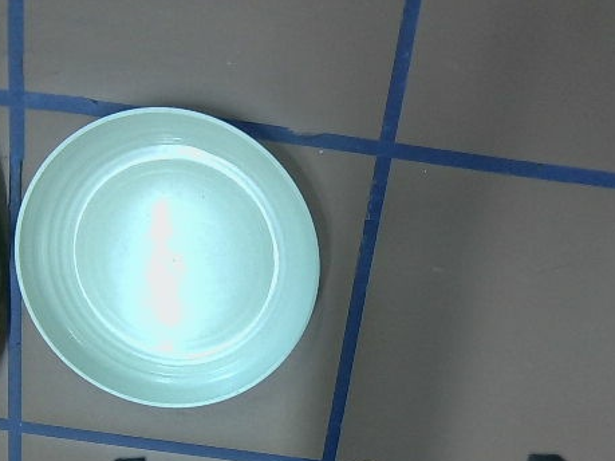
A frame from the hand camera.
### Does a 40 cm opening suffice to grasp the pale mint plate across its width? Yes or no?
Yes

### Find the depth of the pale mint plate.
Around 42.0 cm

